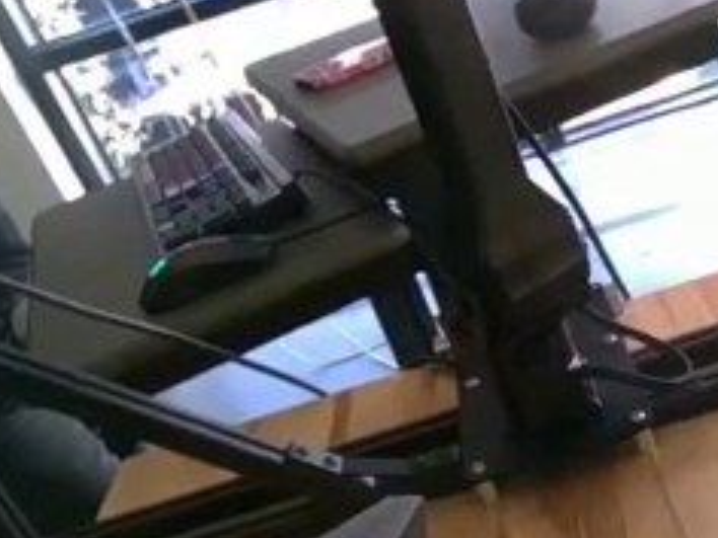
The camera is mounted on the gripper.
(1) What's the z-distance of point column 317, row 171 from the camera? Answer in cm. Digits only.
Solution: 110.4
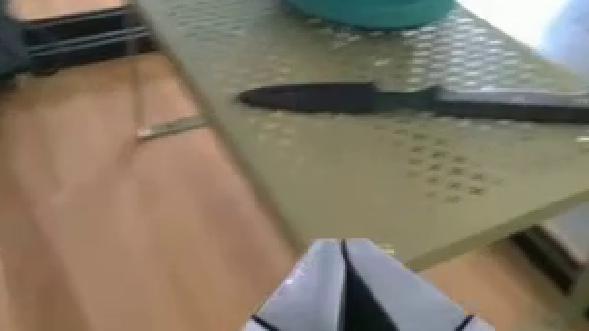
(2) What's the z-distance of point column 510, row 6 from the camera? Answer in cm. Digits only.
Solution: 269.6
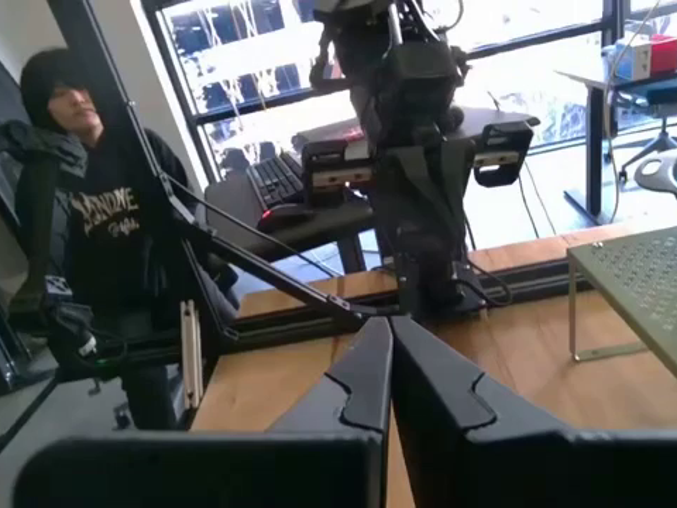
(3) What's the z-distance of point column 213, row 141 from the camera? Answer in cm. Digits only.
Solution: 360.7
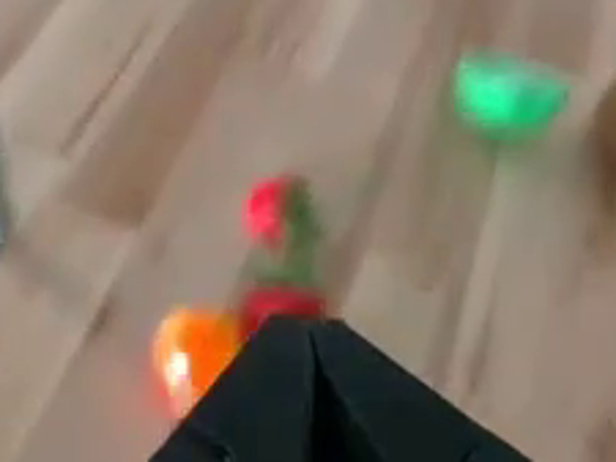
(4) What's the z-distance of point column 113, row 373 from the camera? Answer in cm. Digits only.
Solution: 31.8
